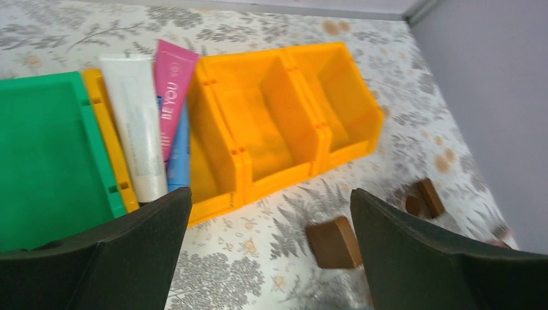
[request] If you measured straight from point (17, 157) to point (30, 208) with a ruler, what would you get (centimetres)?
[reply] 6
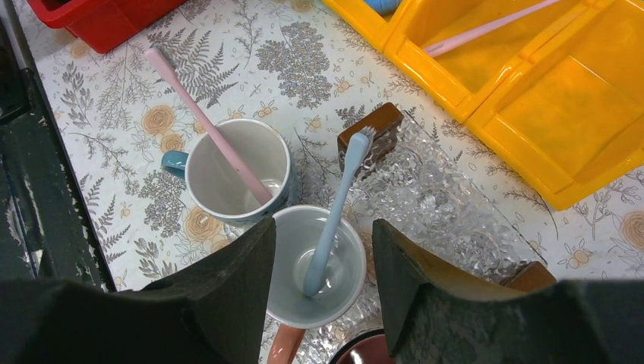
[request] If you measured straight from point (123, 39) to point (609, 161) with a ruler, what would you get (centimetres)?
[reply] 57
